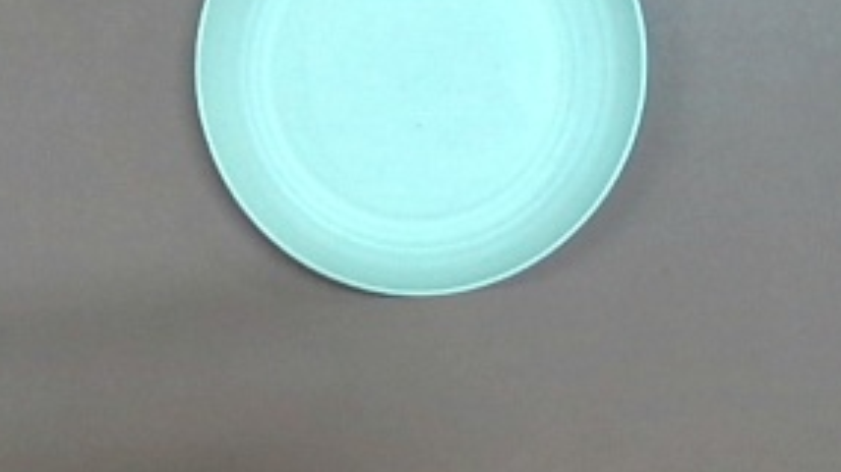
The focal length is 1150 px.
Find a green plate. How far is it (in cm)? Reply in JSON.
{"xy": [417, 72], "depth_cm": 58.8}
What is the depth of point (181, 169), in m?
0.61
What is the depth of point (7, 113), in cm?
60.2
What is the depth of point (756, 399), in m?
0.62
